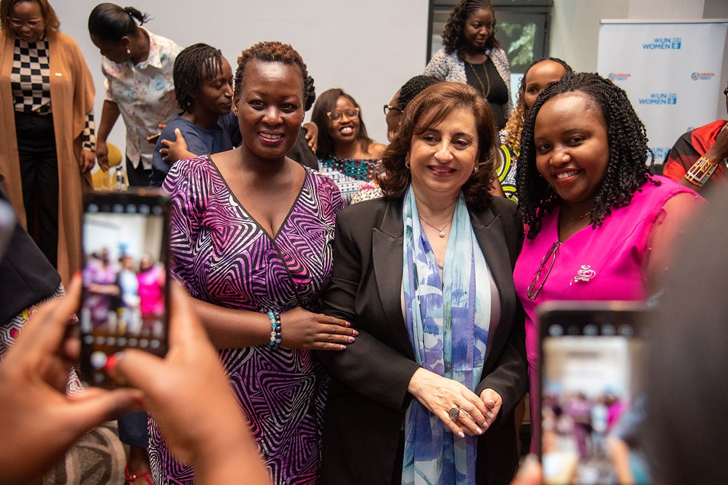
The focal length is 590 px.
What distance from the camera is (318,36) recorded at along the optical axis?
571cm

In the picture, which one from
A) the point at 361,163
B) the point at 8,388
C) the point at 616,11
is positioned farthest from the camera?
the point at 616,11

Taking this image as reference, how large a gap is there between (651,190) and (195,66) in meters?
2.14

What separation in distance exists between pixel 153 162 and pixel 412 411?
1670 mm

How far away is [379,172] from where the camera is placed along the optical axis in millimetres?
2205

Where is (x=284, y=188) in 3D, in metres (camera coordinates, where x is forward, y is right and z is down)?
(1.94, -0.26, -0.18)

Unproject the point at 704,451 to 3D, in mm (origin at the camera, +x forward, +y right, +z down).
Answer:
(462, 264, 162)

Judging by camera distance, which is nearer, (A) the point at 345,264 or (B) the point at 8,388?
(B) the point at 8,388

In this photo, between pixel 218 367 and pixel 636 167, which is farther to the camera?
pixel 636 167

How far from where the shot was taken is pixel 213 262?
5.73 ft

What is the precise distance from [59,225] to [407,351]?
2.94 metres

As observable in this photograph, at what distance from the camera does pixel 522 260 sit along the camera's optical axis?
6.00 ft

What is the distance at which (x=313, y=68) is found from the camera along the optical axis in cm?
576

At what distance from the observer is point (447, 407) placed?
1687 mm

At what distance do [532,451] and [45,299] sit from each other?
1.49m

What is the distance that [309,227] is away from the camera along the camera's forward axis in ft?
6.21

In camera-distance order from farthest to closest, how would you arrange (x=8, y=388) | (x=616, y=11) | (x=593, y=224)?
(x=616, y=11) → (x=593, y=224) → (x=8, y=388)

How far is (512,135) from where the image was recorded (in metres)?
3.22

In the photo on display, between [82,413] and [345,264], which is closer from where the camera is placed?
[82,413]

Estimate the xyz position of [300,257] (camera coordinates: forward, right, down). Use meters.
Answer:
(1.81, -0.19, 0.05)

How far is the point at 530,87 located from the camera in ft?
10.6

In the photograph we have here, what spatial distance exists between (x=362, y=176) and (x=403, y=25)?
2.89m

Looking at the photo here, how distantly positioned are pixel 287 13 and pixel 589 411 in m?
5.60
